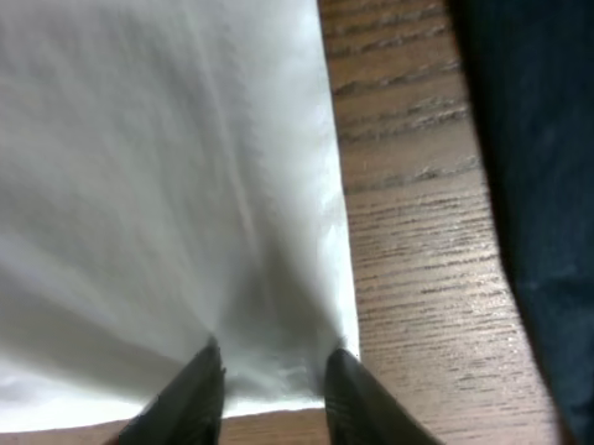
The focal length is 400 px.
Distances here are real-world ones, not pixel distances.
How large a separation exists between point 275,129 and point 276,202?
0.015 meters

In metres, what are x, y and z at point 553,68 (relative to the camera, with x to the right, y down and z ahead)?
(0.041, -0.025, 0.067)

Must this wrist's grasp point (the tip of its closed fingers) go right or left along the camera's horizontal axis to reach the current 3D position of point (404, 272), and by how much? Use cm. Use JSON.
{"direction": "right", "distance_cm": 2.9}

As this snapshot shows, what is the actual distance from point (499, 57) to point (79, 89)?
0.243 feet

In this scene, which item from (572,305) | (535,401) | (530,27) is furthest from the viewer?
(535,401)

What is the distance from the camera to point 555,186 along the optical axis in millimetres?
75

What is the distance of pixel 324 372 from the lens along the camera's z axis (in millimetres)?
102

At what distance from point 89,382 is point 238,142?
0.078m

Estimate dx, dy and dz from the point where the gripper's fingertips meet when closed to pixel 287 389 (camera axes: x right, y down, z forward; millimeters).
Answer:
(3, 9, 8)

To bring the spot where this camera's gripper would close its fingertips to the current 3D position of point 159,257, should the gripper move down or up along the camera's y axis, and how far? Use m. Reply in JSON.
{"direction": "up", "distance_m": 0.027}

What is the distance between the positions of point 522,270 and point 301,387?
2.31 inches

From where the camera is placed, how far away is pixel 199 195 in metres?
0.082

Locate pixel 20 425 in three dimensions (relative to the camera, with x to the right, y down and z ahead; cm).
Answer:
(-8.2, 6.0, 11.3)

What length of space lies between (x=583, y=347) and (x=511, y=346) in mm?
14

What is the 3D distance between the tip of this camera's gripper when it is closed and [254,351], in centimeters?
0.7

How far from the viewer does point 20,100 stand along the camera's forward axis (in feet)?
0.240

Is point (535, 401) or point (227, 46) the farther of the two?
point (535, 401)

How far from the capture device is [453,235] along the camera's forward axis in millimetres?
86

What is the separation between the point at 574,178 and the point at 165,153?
0.076m

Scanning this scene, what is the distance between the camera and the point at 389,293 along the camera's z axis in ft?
0.302

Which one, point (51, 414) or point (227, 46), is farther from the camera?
point (51, 414)

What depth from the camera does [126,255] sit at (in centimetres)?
8.8

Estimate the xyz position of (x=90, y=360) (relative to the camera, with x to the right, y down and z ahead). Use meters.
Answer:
(-0.054, 0.036, 0.101)

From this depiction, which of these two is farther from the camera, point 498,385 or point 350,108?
point 498,385

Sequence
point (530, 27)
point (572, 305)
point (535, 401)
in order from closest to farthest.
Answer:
point (530, 27)
point (572, 305)
point (535, 401)

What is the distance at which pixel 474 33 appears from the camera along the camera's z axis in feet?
0.220

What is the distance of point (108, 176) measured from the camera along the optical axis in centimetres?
8.1
